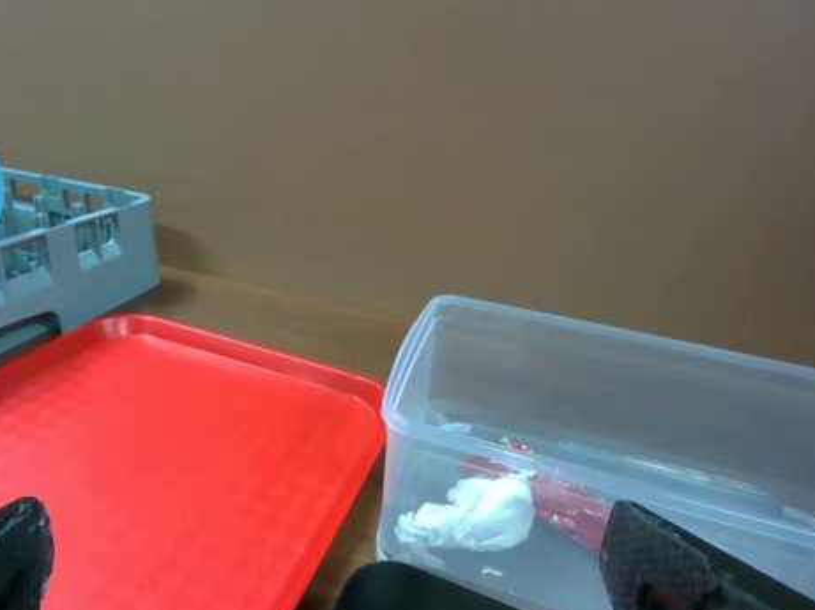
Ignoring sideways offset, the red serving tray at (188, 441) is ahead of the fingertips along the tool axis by 25.7 cm.
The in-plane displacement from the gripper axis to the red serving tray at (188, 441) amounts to 9.9 cm to the left and 17.5 cm down.
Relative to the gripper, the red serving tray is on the left.
